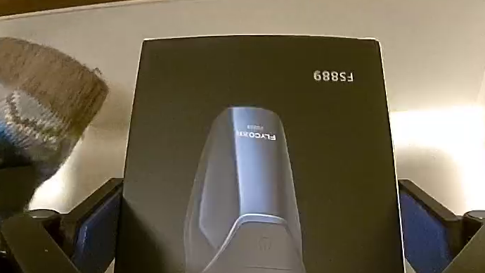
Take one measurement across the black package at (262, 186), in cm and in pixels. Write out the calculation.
Physical size ≈ 6.9 cm
Endpoints: (124, 184), (396, 188)
Size in pixels = √((396 - 124)² + (188 - 184)²) = 272 px
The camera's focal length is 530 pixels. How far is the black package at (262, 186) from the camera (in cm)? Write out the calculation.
Distance from the camera = focal length × physical size / size in pixels = 530 × 6.9 / 272 = 13.4 cm
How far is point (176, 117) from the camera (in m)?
0.140
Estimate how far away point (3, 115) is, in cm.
19.8
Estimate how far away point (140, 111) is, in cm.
14.1
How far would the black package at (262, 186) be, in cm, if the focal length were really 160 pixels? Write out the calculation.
Distance from the camera = focal length × physical size / size in pixels = 160 × 6.9 / 272 = 4.1 cm
